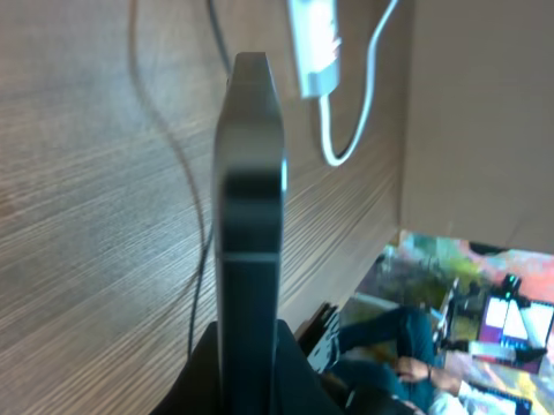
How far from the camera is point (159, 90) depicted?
0.268 metres

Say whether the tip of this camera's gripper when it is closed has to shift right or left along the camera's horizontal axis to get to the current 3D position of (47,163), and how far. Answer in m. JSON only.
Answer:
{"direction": "left", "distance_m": 0.126}

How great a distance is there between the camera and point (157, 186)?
0.924ft

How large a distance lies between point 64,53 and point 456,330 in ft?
7.935

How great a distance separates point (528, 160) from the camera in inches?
28.27

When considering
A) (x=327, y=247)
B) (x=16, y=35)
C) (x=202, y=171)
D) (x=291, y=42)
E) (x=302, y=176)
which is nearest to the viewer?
(x=16, y=35)

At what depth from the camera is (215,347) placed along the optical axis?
0.075 m

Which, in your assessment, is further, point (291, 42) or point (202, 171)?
point (291, 42)

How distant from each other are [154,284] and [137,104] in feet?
0.460

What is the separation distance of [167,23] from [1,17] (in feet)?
0.366

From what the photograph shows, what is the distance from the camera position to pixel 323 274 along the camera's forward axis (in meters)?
0.584

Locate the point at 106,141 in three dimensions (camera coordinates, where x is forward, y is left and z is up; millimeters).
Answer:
(239, 113, 44)

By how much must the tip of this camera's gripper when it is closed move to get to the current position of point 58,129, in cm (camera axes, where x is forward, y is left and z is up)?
(11.7, 12.1, 8.0)

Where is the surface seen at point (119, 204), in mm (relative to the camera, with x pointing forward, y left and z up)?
(255, 111, 2)

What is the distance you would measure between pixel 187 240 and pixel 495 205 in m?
0.692

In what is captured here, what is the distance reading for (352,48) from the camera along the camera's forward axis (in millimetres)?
531

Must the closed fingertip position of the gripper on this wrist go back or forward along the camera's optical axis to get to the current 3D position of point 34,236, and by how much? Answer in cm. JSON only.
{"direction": "forward", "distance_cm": 11.4}

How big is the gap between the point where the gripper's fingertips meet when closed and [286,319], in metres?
0.430

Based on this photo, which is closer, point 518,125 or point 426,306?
point 518,125

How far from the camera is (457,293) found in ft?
7.136

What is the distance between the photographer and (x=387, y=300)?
7.679 ft

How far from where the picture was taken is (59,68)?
8.10 inches

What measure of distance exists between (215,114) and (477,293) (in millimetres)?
2209

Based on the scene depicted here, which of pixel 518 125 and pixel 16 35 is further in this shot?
pixel 518 125

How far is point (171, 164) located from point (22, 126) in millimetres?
111

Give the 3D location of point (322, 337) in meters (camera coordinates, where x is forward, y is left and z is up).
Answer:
(0.555, -0.066, -0.191)

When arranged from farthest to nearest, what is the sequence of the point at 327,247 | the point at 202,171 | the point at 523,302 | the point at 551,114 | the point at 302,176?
the point at 523,302
the point at 551,114
the point at 327,247
the point at 302,176
the point at 202,171
